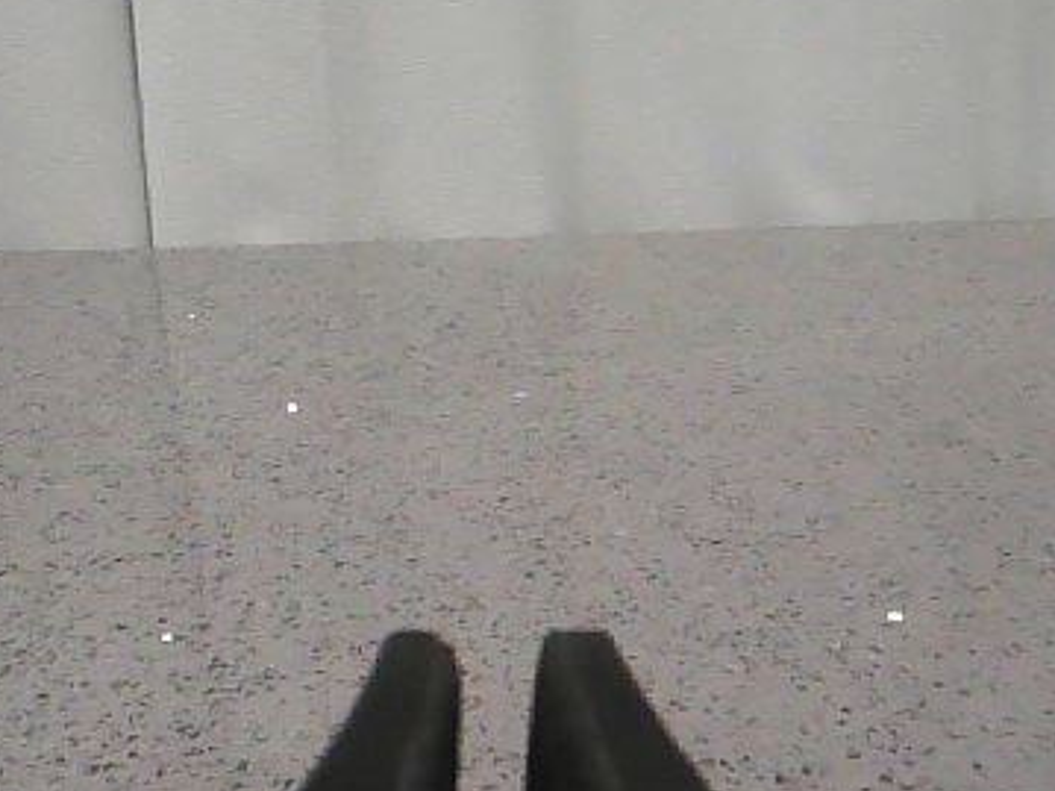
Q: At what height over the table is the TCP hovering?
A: 10.5 cm
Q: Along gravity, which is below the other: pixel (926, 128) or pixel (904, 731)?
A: pixel (904, 731)
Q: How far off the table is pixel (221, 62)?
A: 8.3 cm
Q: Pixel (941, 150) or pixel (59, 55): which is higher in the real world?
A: pixel (59, 55)
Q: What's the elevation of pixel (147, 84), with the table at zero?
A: 7.4 cm
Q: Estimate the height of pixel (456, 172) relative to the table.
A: 3.3 cm
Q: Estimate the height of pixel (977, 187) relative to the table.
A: 1.8 cm
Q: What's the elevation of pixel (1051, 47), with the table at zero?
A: 7.6 cm
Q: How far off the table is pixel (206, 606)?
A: 0.0 cm
